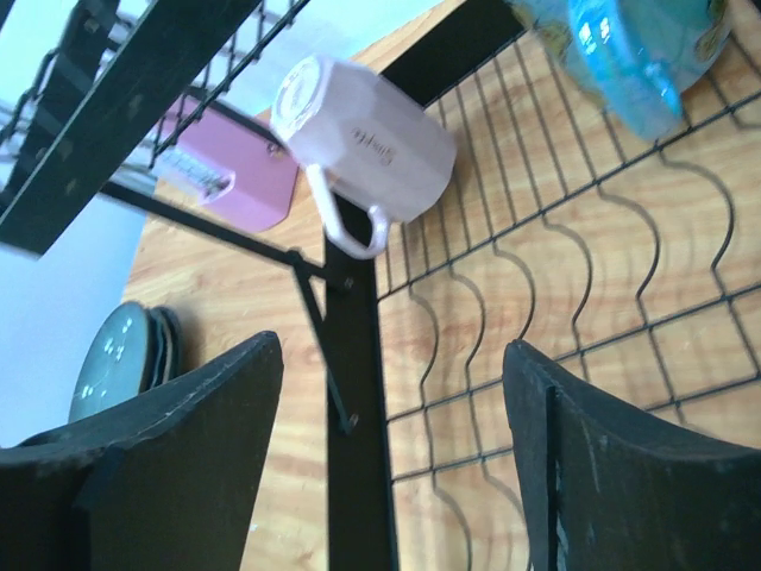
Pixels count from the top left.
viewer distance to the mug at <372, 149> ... 32.2 centimetres
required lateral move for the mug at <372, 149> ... Left
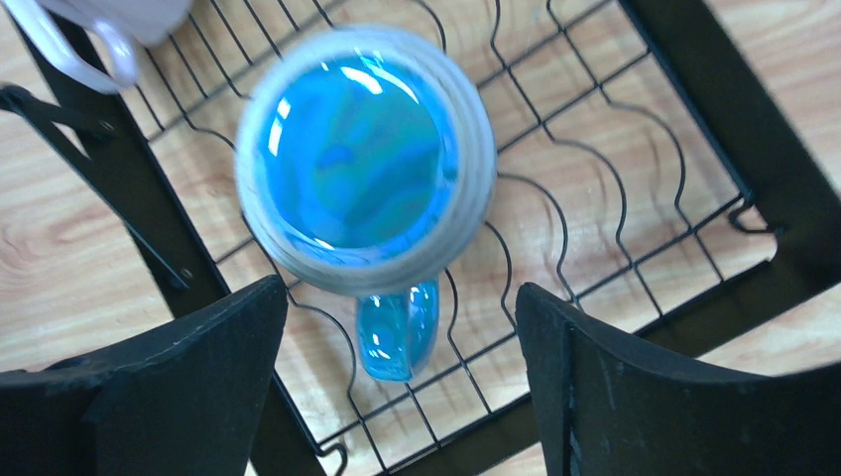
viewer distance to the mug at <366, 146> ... 13.3 centimetres
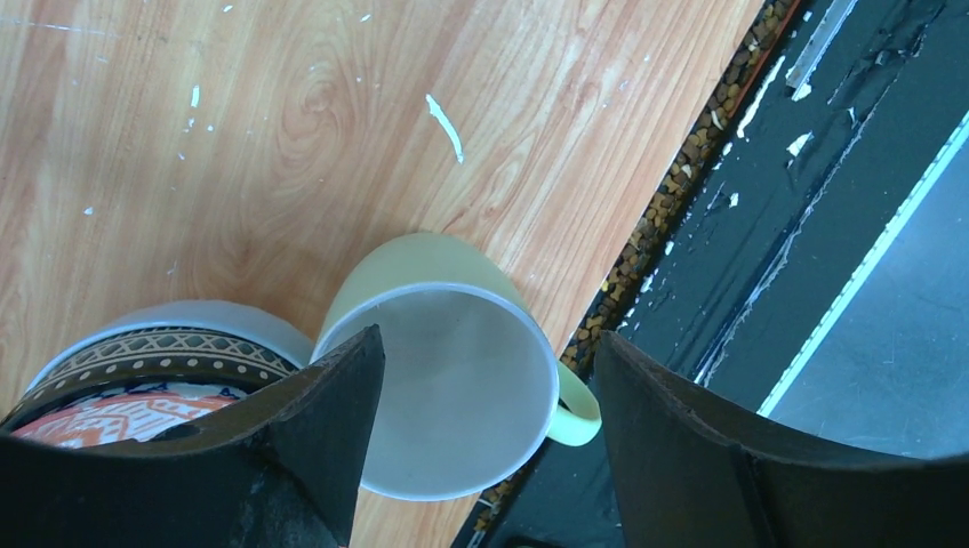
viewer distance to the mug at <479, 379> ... 20.1 centimetres
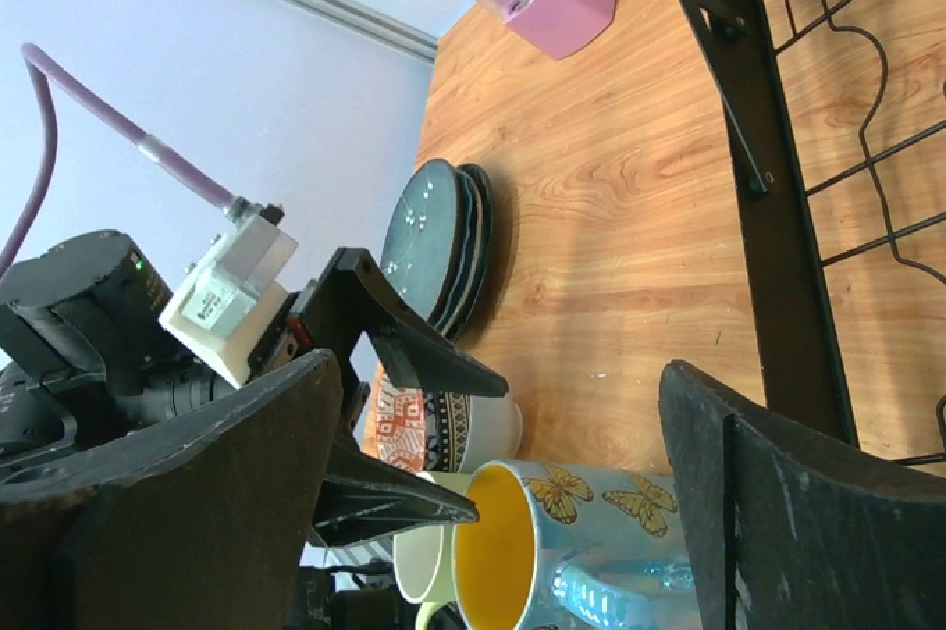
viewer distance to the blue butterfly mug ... 26.0 centimetres
